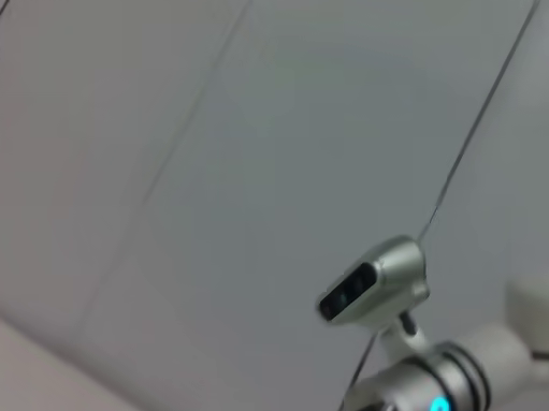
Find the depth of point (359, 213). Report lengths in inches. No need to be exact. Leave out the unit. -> 34
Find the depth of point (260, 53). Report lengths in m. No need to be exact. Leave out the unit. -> 0.96
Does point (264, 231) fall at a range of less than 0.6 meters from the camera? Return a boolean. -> false
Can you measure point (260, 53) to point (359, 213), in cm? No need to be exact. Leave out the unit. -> 29
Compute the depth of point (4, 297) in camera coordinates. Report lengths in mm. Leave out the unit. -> 979
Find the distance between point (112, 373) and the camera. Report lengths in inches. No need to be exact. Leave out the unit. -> 36
